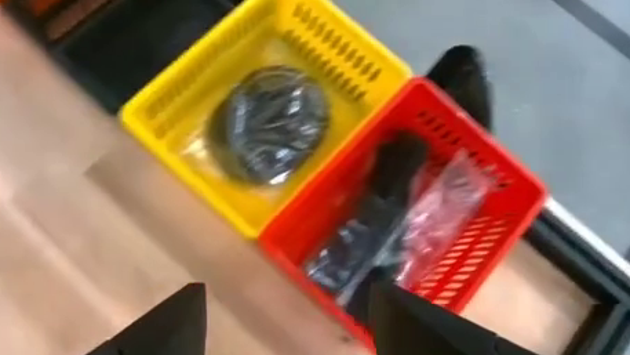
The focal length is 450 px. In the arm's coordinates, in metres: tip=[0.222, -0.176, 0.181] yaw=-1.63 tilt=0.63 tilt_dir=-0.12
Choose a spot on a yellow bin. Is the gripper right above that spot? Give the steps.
Yellow bin: pixel (286, 28)
Going straight down, the gripper lands at: (257, 326)
Offset right in the picture ≈ 0.021 m
Offset up in the picture ≈ 0.210 m
Picture right, in the arm's axes = (cos(yaw), sin(yaw)) = (cos(-1.63), sin(-1.63)) = (-0.059, -0.998)
Picture up, in the arm's axes = (-sin(yaw), cos(yaw)) = (0.998, -0.059)
Move = offset right × picture right + offset up × picture up = 0.021 × (-0.059, -0.998) + 0.210 × (0.998, -0.059) = (0.208, -0.033) m
Goal = tip + move = (0.222, -0.176) + (0.208, -0.033) = (0.430, -0.209) m
Length of the move = √(0.208² + (-0.033)²) = 0.211 m
Lined up (within 0.02 m)? 0.211 ≥ 0.02, so no
